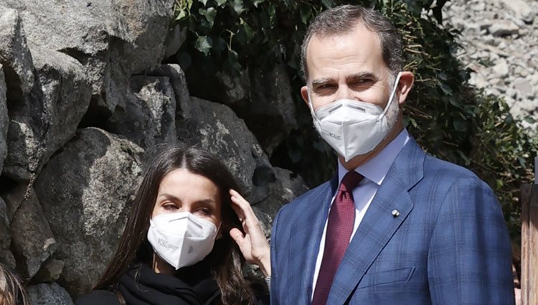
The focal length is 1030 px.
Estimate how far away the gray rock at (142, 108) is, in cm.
426.6
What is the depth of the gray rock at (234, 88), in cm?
500.4
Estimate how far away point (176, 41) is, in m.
4.625
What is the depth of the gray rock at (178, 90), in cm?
457.0
